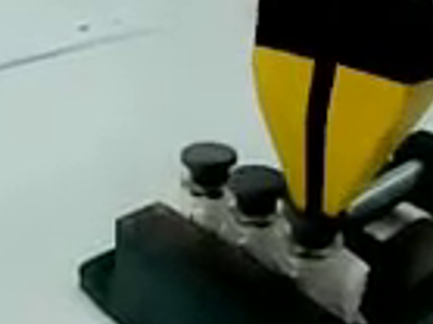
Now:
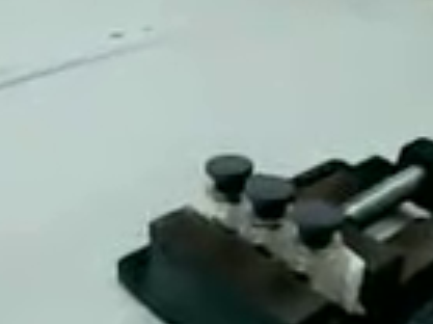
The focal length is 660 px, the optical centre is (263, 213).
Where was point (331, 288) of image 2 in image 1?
[329, 295]
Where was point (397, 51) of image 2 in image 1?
hidden
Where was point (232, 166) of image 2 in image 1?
[211, 155]
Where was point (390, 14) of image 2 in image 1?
hidden
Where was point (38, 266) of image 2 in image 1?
out of view
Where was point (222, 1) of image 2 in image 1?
out of view
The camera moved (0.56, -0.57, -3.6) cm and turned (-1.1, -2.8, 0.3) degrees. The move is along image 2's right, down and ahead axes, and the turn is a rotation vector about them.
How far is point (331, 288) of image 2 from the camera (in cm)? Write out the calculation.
Same point in image 1: (329, 295)
Lens distortion: small
With the camera's turn undone = (329, 295) rotated by (1.1, 2.8, -0.3) degrees = (362, 282)
Shift in x = 362 - 331 = 31 px
Pixels from centre = 362 - 263 = 99 px
Depth = (focal length * move right - pixels from centre * move ahead) / shift = (660 * 0.56 - 99 * (-3.6)) / 31 = (369.6 - (-356.4)) / 31 = 726 / 31 = 23.4 cm
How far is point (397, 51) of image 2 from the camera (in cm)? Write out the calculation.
Same point in image 1: hidden, so can't triangulate
Depth ≈ 56.2 cm
